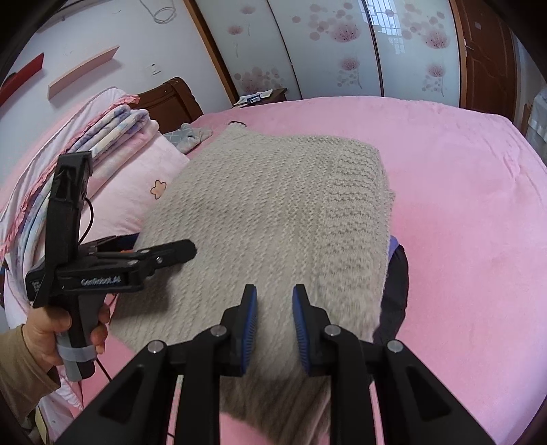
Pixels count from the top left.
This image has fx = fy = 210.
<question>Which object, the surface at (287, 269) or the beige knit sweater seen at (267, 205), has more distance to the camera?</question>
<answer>beige knit sweater seen at (267, 205)</answer>
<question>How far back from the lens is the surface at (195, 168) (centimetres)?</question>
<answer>20.7</answer>
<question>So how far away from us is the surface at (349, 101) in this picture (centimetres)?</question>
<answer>80.5</answer>
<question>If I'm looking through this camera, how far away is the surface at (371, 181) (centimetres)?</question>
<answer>15.1</answer>
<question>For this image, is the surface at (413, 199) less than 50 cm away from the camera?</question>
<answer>yes</answer>
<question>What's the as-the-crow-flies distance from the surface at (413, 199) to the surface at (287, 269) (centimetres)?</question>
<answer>38.8</answer>
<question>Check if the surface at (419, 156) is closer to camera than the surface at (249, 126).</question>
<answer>yes</answer>
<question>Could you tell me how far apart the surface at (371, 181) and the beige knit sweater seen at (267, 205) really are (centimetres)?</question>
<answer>8.6</answer>
